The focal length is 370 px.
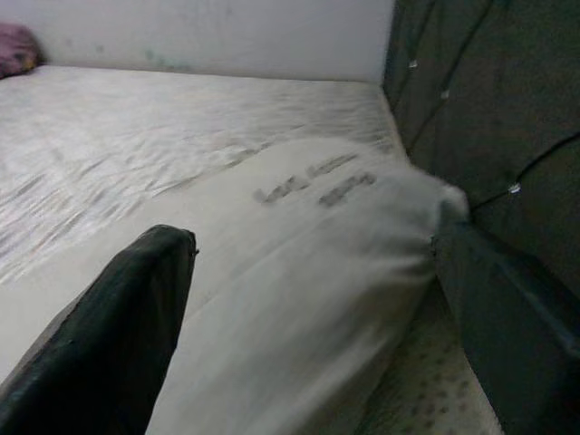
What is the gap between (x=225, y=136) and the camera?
880mm

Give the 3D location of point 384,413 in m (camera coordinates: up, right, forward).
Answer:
(-0.186, 0.087, 0.346)

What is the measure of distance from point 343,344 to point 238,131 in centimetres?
72.2

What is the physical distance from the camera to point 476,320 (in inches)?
3.28

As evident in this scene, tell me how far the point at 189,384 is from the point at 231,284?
74mm

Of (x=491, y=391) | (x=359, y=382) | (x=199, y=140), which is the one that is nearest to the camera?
(x=491, y=391)

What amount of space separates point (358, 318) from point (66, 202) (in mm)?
575

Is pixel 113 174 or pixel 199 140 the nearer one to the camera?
pixel 113 174

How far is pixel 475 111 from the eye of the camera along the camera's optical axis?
18.41 inches

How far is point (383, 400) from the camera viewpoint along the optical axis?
0.36m

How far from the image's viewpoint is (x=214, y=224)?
0.32m

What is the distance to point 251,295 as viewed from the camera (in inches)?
10.38

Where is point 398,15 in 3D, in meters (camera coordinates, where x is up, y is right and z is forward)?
(0.553, 0.300, 1.035)

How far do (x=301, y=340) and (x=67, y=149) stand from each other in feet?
2.55

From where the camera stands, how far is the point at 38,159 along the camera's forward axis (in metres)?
0.77

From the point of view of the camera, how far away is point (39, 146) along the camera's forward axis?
81.8 cm

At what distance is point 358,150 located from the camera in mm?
465

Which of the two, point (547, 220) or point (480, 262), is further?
point (547, 220)

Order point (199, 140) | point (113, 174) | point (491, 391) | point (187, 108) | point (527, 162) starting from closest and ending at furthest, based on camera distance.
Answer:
point (491, 391) → point (527, 162) → point (113, 174) → point (199, 140) → point (187, 108)

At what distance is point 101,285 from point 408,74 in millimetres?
915

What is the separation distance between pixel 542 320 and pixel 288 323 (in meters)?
0.20

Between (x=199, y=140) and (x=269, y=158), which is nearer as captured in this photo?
(x=269, y=158)

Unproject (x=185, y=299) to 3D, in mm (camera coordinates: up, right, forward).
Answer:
(-22, -27, 96)
